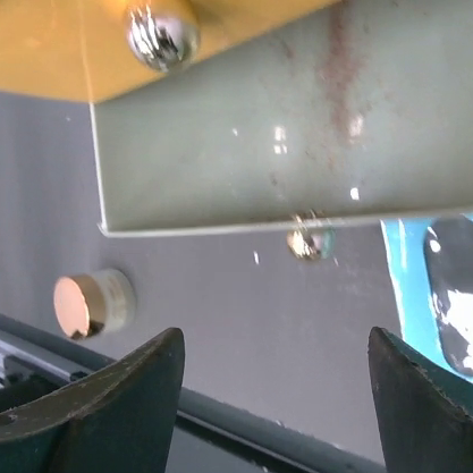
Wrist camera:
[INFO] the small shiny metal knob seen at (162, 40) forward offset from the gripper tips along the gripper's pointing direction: 6 centimetres
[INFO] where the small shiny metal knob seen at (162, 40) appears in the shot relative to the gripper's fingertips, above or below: Above
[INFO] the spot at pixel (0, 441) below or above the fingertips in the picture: Below
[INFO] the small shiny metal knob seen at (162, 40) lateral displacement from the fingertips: Left: 3 centimetres
